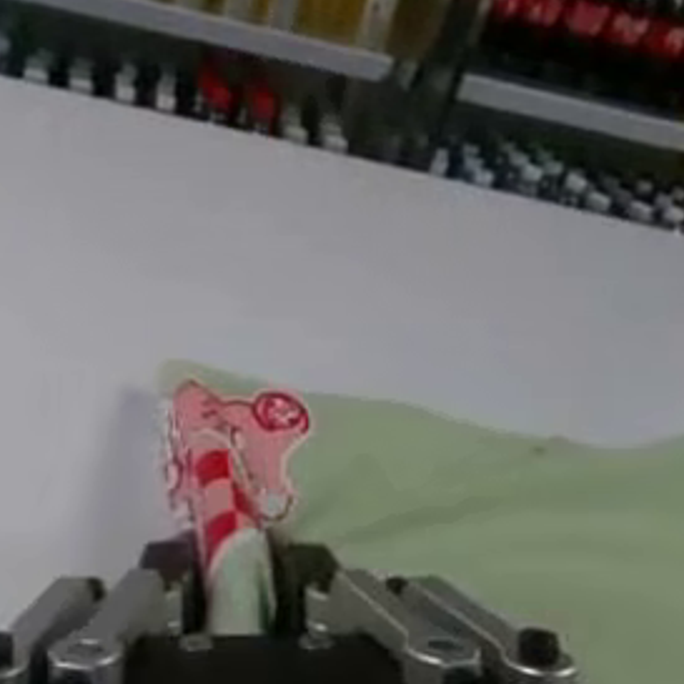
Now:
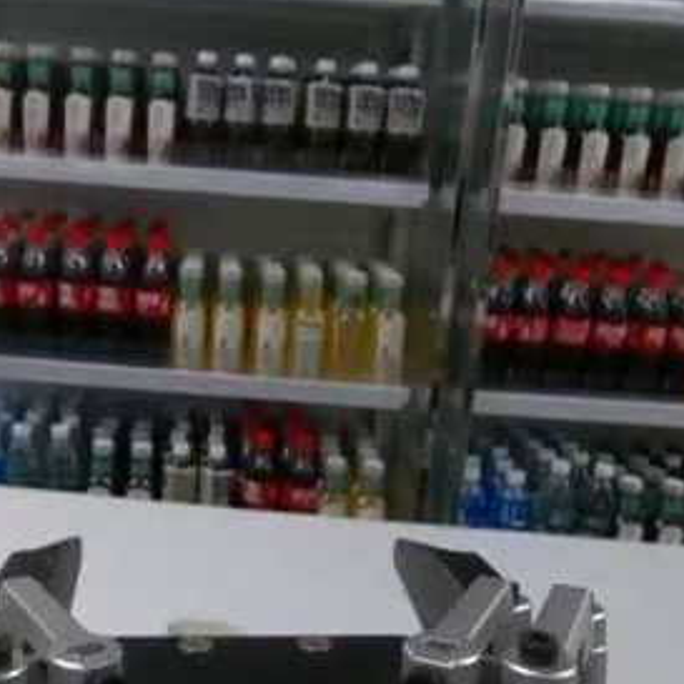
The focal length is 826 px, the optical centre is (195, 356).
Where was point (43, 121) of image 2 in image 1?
out of view
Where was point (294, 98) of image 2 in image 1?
out of view
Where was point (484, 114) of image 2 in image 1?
out of view
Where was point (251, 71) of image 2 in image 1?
out of view
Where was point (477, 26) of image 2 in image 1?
out of view
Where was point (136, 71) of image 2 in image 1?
out of view
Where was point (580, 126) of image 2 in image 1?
out of view
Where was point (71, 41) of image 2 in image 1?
out of view
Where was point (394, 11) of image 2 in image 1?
out of view
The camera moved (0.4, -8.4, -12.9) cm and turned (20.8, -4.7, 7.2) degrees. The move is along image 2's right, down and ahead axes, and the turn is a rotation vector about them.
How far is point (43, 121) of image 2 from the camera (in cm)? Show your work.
Match in image 1: out of view, so can't triangulate
Depth: about 140.8 cm
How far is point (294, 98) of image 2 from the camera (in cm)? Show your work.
Match in image 1: out of view, so can't triangulate
Depth: about 141.7 cm
